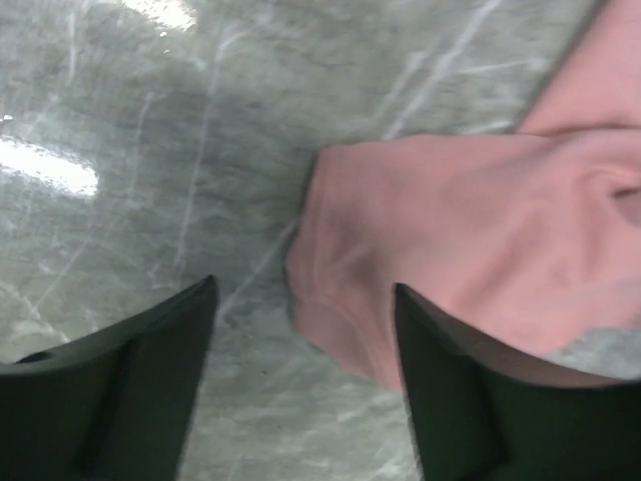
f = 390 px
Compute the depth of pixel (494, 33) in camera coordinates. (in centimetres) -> The camera sees pixel (494, 33) at a depth of 18.2 centimetres.
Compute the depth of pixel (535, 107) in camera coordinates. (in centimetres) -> The camera sees pixel (535, 107) at a depth of 20.6 centimetres.
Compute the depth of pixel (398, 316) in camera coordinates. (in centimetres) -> The camera sees pixel (398, 316) at a depth of 14.3 centimetres.
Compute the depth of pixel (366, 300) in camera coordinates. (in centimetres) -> The camera sees pixel (366, 300) at a depth of 21.5 centimetres.
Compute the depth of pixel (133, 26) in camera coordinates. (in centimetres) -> The camera sees pixel (133, 26) at a depth of 13.4 centimetres.
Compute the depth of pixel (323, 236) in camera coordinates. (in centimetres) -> The camera sees pixel (323, 236) at a depth of 19.1 centimetres.
